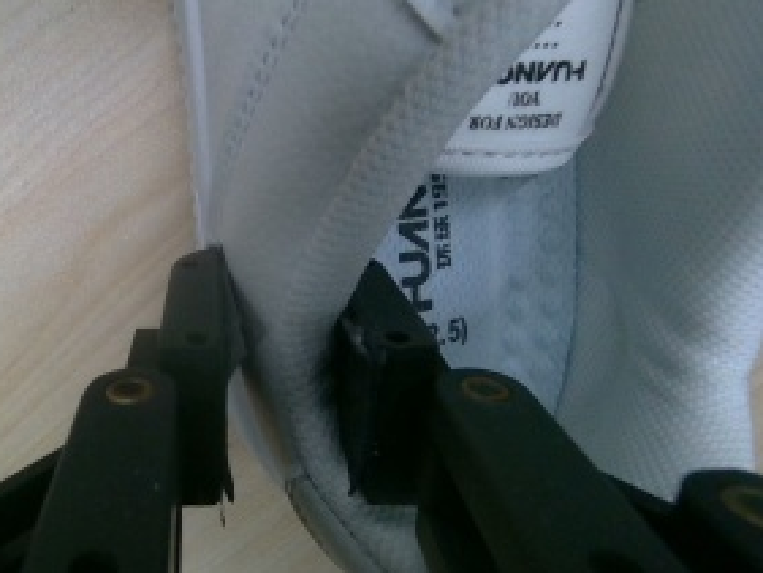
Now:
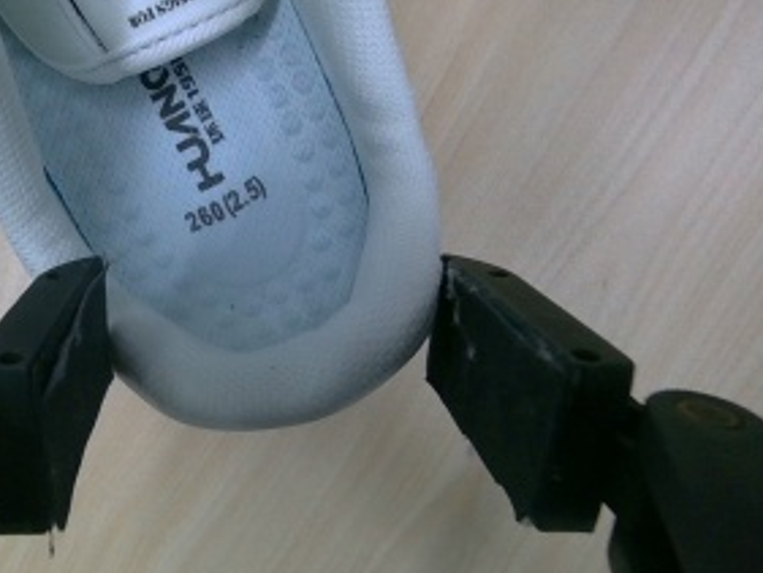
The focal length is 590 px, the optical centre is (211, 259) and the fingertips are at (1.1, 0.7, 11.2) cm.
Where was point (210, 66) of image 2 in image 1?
[469, 184]
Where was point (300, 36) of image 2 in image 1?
[569, 193]
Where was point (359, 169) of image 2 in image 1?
[570, 354]
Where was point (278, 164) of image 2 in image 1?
[491, 313]
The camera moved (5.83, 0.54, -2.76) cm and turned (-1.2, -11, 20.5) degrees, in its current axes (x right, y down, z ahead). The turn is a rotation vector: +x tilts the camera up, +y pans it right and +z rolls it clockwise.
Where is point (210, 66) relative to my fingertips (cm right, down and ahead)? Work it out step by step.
In image 1: (469, 184)
Lens distortion: small
Corrected for the turn = (469, 184) rotated by (1.2, 11, -20.5) degrees = (565, 46)
Parallax in x = 565 - 210 = 355 px
Pixels from centre = 565 - 211 = 354 px
Depth = (focal length * move right - pixels from centre * move ahead) / parallax = (590 * 5.83 - 354 * (-2.76)) / 355 = (3439.7 - (-977.04)) / 355 = 4416.74 / 355 = 12.4 cm
Right of the camera = (x - centre x) * depth / focal length = (210 - 211) * 12.4 / 590 = 0.0 cm
Down from the camera = (y - centre y) * depth / focal length = (66 - 259) * 12.4 / 590 = -4.1 cm
Offset = (right, down, depth) - fingertips = (0.0, -4.1, 12.4) - (1.1, 0.7, 11.2) = (-1.1, -4.8, 1.2) cm
Between the fingers? no
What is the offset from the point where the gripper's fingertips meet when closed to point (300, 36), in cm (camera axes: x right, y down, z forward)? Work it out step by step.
In image 1: (569, 193)
Lens distortion: small
Corrected for the turn = (569, 193) rotated by (1.2, 11, -20.5) degrees = (688, 8)
Parallax in x = 688 - 300 = 388 px
Pixels from centre = 688 - 211 = 477 px
Depth = (focal length * move right - pixels from centre * move ahead) / parallax = (590 * 5.83 - 477 * (-2.76)) / 388 = (3439.7 - (-1316.52)) / 388 = 4756.22 / 388 = 12.3 cm
Right of the camera = (x - centre x) * depth / focal length = (300 - 211) * 12.3 / 590 = 1.9 cm
Down from the camera = (y - centre y) * depth / focal length = (36 - 259) * 12.3 / 590 = -4.6 cm
Offset = (right, down, depth) - fingertips = (1.9, -4.6, 12.3) - (1.1, 0.7, 11.2) = (0.8, -5.3, 1.1) cm
Between the fingers? no
